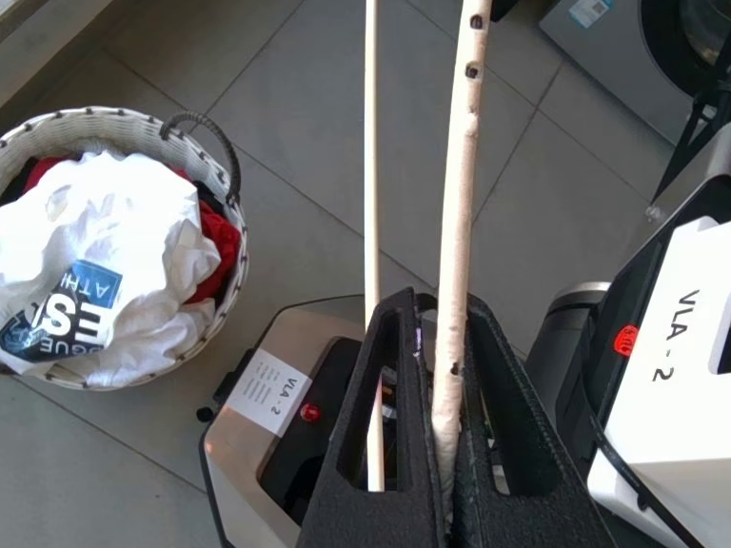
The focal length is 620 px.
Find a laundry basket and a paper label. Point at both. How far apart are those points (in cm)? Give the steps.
Laundry basket: at (151, 137), depth ≈ 86.8 cm
Paper label: at (270, 389), depth ≈ 93.0 cm
Gap in the image plane ≈ 39.4 cm
Depth gap = 93.0 - 86.8 = 6.2 cm
Distance = sqrt(gap in the image plane^2 + depth gap^2) = sqrt(39.4^2 + 6.2^2) = 39.9 cm
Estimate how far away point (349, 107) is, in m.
1.381
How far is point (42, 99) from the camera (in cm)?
112.8
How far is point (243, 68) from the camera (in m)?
1.297
